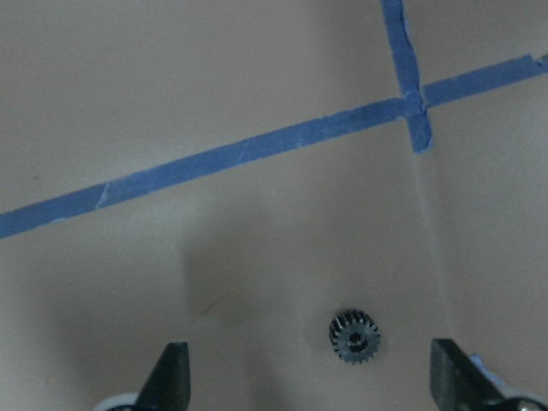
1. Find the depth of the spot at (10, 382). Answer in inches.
Approximately 7.2 inches.
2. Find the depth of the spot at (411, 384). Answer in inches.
Approximately 7.6 inches.
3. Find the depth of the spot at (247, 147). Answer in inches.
Approximately 6.8 inches.
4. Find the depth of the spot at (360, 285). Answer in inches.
Approximately 7.2 inches.
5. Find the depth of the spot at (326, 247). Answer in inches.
Approximately 7.1 inches.
